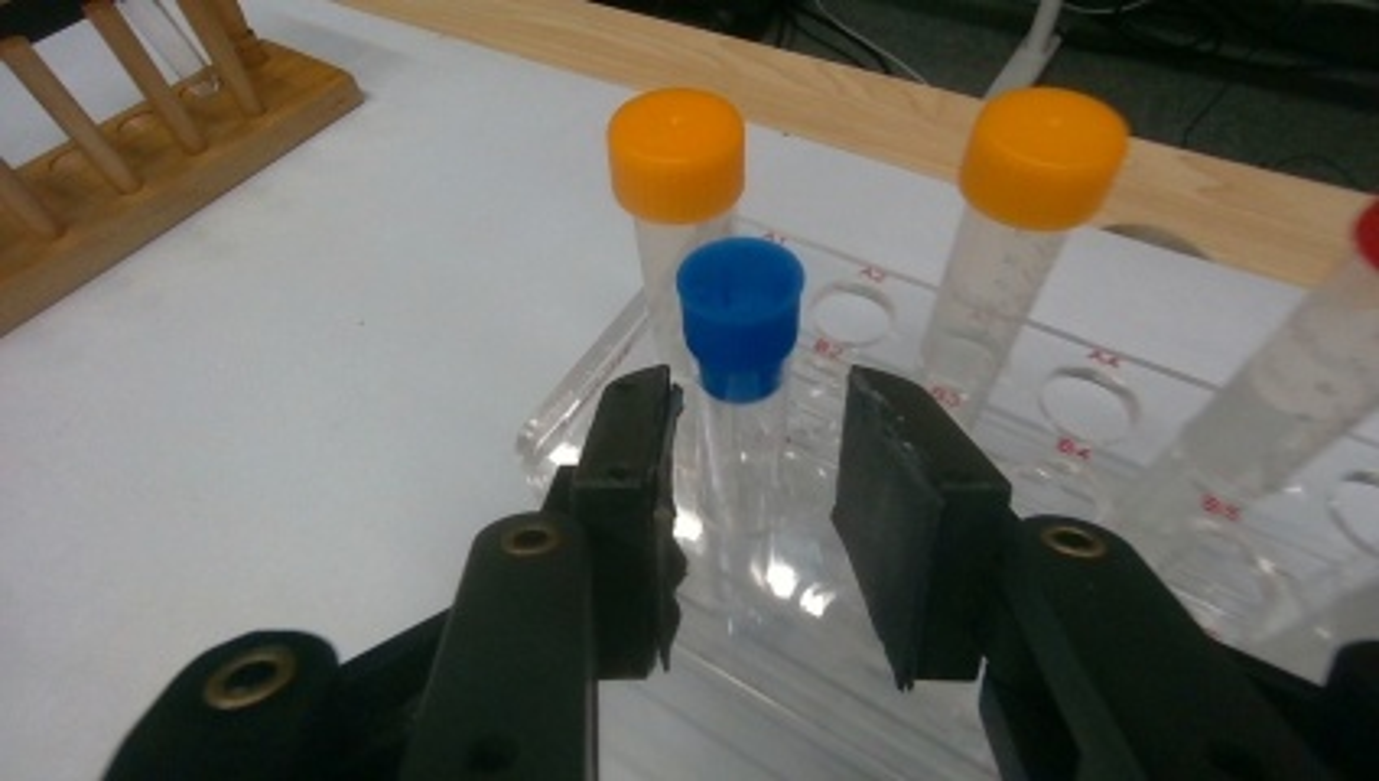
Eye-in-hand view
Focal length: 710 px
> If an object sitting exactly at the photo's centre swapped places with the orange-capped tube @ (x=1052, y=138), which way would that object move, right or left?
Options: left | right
right
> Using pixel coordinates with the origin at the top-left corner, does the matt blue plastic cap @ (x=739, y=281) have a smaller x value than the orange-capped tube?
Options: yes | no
yes
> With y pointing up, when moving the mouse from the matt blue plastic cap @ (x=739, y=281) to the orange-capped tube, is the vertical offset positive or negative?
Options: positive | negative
positive
